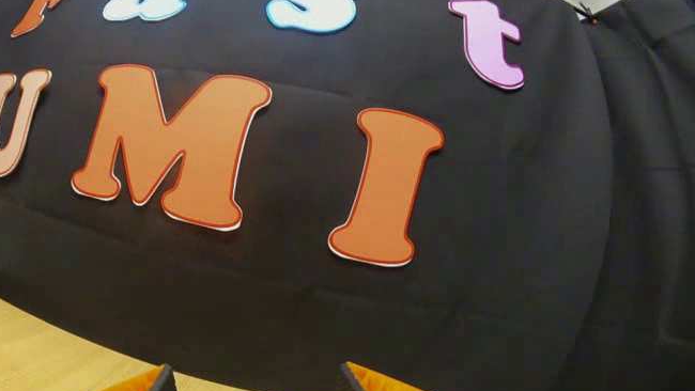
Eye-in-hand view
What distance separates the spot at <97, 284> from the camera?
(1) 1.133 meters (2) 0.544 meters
(2) 0.544 meters
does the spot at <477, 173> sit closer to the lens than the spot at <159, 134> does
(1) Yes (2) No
(2) No
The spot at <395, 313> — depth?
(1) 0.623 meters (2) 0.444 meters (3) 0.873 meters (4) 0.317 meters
(1) 0.623 meters
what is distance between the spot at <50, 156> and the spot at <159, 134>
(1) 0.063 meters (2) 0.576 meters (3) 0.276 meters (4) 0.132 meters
(3) 0.276 meters
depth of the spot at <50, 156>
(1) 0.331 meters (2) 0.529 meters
(2) 0.529 meters
